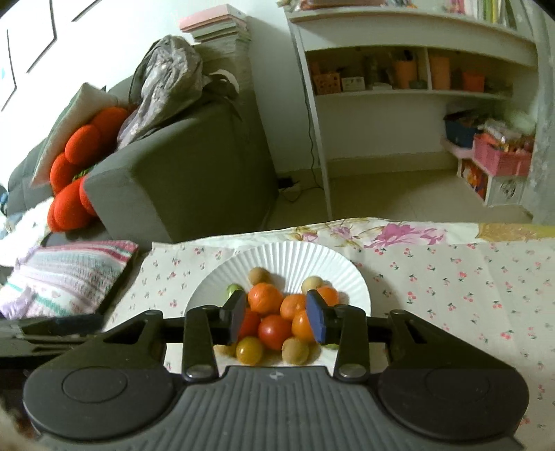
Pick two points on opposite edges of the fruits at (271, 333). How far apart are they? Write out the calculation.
Real size ≈ 3.4 cm
Edge pixels: (263, 344), (284, 318)
Apparent size = √((284 - 263)² + (344 - 318)²) = 33 px
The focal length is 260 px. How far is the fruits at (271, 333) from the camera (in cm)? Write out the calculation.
Distance from the camera = focal length · real size / apparent size = 260 · 3.4 / 33 = 26.8 cm
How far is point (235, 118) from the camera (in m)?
0.73
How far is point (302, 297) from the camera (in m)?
0.28
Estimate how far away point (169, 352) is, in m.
0.30
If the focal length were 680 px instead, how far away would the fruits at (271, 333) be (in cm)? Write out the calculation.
Distance from the camera = focal length · real size / apparent size = 680 · 3.4 / 33 = 70.1 cm
